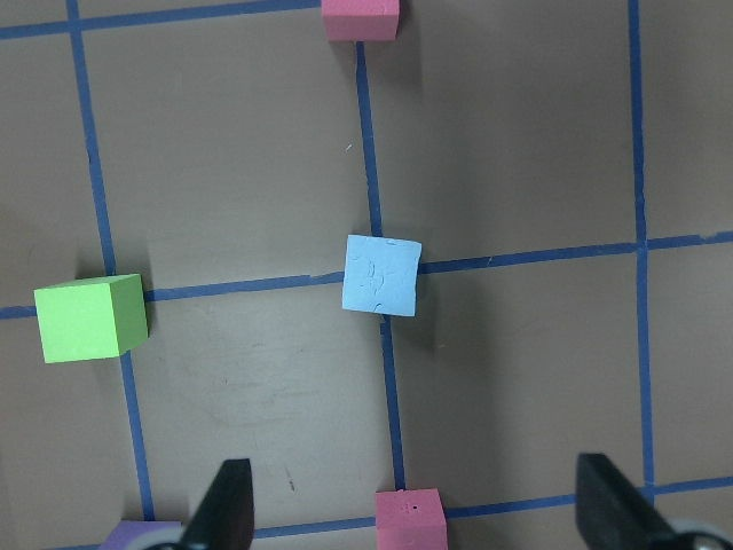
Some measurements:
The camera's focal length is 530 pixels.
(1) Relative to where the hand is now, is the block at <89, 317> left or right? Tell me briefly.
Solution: Should be left.
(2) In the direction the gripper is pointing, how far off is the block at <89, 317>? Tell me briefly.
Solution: 25.8 cm forward.
